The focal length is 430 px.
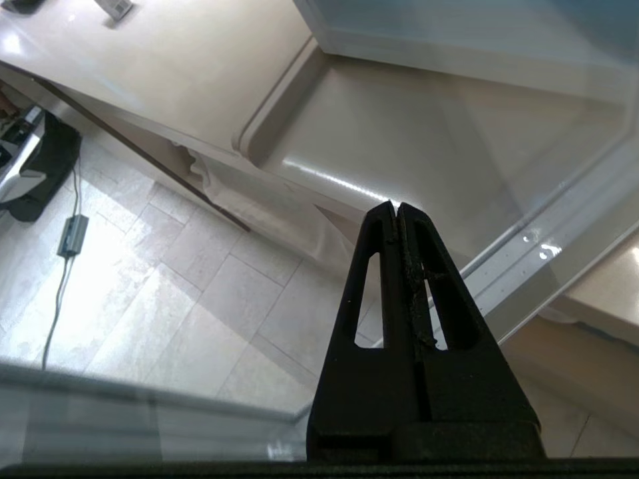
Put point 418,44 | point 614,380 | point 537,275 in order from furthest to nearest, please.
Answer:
point 614,380 → point 418,44 → point 537,275

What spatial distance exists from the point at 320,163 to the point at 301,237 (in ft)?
2.069

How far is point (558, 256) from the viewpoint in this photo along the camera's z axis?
29.4 centimetres

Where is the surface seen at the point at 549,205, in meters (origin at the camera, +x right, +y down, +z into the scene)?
(0.174, -0.026, 0.314)

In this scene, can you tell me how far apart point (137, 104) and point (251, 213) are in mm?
531

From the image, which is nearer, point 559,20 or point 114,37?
point 559,20

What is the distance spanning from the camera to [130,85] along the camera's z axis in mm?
758

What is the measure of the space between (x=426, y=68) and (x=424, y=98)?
0.094 ft

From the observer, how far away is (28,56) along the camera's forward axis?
1.083 m

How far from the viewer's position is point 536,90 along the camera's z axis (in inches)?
14.29

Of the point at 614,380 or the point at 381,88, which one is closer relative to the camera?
the point at 381,88

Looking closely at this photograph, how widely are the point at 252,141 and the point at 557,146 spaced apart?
0.310 meters

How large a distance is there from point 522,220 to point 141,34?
2.617 ft

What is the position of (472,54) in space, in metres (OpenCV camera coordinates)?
(0.132, -0.160, 0.363)

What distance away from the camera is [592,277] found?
11.19 inches

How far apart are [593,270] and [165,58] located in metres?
0.714

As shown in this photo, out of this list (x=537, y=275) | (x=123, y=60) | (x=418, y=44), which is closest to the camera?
(x=537, y=275)

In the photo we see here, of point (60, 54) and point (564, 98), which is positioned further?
point (60, 54)

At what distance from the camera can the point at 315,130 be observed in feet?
1.586

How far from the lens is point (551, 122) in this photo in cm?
34.5

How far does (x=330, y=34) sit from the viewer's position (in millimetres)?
464

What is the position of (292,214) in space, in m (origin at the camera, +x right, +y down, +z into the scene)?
(-0.066, -0.063, 1.100)

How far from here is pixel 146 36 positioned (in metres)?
0.823
